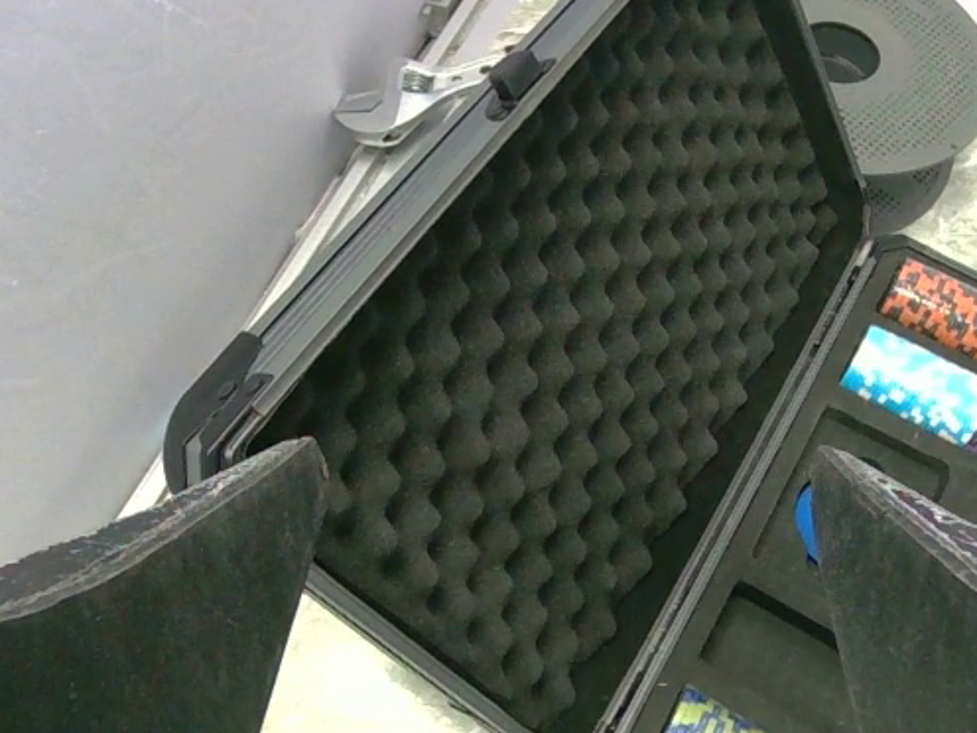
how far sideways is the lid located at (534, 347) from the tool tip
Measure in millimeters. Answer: left: 20
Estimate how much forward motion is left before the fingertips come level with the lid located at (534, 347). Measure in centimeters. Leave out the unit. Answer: 13.3
